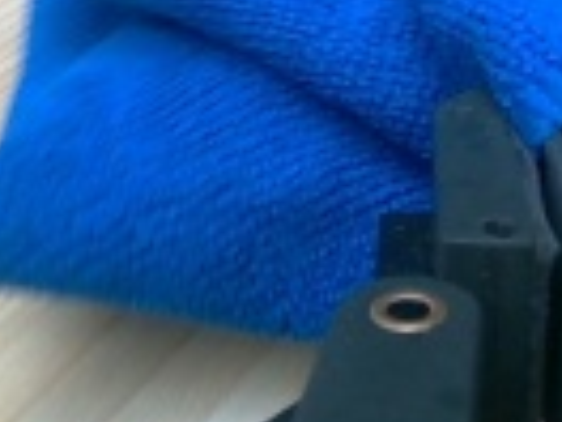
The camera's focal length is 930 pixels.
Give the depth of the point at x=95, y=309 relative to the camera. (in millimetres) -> 154 millimetres
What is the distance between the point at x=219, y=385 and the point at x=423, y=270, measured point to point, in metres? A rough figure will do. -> 0.07 metres
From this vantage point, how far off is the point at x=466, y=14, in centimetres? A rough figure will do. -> 10 centimetres
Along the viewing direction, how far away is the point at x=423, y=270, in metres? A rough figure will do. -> 0.09 metres
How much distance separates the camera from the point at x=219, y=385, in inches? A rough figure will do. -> 6 inches
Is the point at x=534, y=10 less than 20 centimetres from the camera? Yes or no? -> yes
